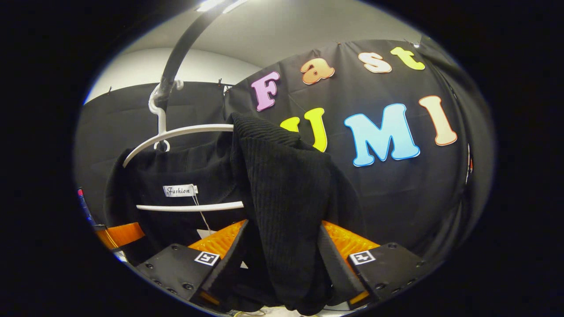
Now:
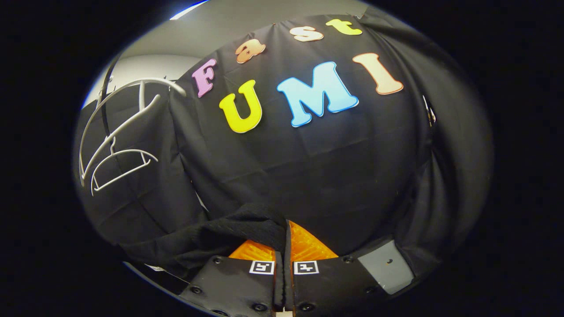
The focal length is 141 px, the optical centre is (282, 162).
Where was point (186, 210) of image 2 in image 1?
hidden
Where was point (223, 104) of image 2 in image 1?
[285, 125]
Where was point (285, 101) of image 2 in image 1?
[351, 137]
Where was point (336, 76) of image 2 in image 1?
[405, 122]
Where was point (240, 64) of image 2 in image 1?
[306, 85]
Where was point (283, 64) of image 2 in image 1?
[351, 94]
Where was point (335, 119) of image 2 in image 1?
[395, 165]
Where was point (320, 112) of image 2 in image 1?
[383, 157]
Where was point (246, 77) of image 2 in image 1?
[312, 101]
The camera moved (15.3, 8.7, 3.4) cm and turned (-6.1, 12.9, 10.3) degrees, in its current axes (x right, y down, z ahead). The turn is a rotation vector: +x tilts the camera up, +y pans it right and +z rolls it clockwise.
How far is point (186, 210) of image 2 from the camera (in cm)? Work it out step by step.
Same point in image 1: hidden, so can't triangulate
Depth ≈ 90.0 cm
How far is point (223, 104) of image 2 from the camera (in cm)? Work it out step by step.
Same point in image 1: (285, 125)
Lens distortion: too large to triangulate
Depth ≈ 77.5 cm
